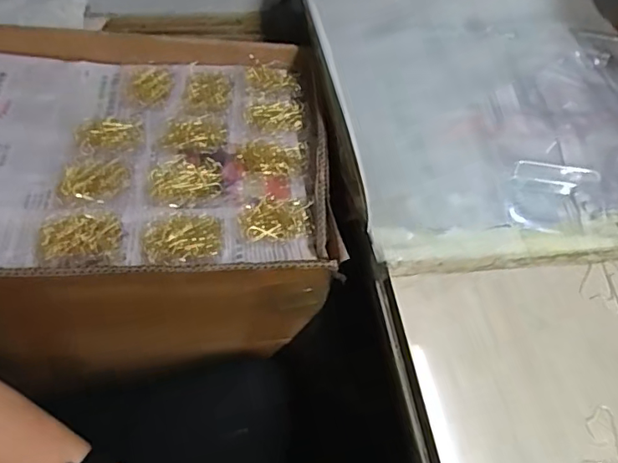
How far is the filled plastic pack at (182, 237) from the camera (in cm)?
45.8
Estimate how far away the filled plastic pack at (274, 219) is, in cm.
48.4
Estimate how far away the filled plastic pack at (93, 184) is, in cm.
49.5
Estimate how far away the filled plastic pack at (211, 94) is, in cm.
59.0
